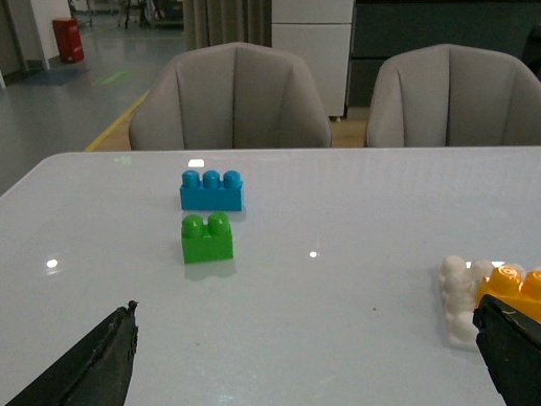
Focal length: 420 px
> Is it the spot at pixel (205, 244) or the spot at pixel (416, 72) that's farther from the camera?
spot at pixel (416, 72)
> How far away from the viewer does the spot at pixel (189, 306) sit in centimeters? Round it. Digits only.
47
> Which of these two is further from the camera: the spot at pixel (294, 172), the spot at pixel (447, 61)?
spot at pixel (447, 61)
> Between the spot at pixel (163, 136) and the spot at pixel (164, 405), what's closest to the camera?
spot at pixel (164, 405)
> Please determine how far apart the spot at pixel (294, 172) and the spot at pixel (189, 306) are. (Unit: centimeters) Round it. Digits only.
40
